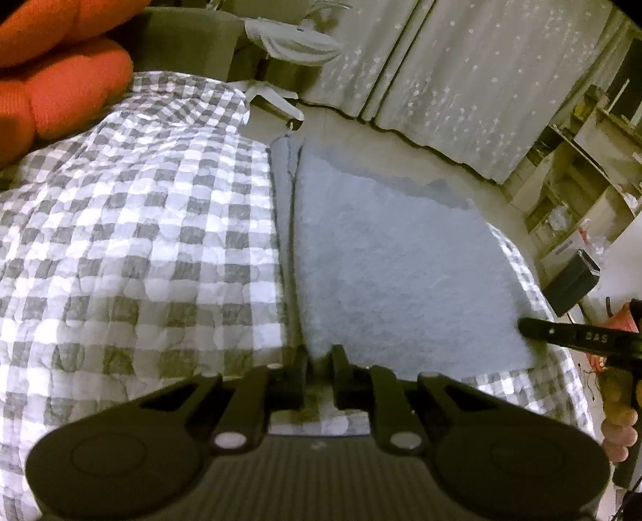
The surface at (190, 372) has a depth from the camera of 5.9 inches.
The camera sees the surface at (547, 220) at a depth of 60.1 inches.
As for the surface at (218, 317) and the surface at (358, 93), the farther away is the surface at (358, 93).
